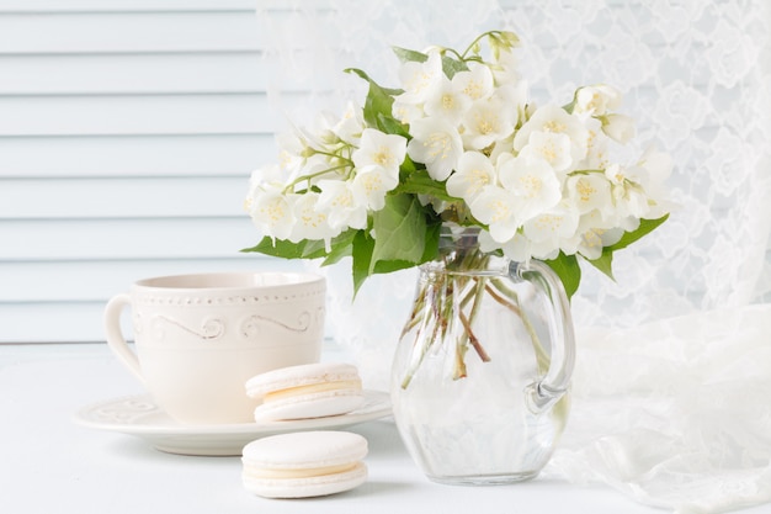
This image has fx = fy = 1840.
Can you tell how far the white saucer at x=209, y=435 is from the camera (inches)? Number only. 35.9
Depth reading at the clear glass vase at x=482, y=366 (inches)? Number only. 33.0
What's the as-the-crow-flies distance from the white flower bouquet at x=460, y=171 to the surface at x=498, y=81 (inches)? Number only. 2.2
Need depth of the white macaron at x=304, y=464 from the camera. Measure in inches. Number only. 33.0
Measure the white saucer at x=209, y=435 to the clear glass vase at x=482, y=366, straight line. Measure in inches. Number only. 6.1
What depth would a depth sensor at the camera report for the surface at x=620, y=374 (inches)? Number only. 45.5
